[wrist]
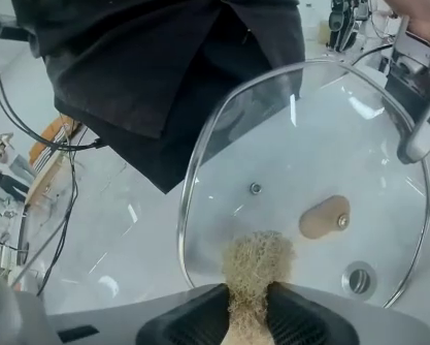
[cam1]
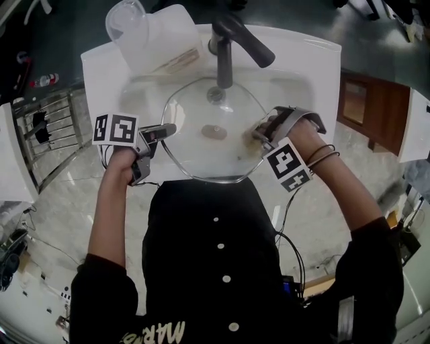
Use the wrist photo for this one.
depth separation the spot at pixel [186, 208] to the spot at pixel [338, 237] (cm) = 5.3
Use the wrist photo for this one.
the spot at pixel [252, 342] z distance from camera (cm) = 7.1
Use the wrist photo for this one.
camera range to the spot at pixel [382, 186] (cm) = 16.7
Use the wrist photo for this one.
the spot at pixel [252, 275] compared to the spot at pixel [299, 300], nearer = spot at pixel [299, 300]
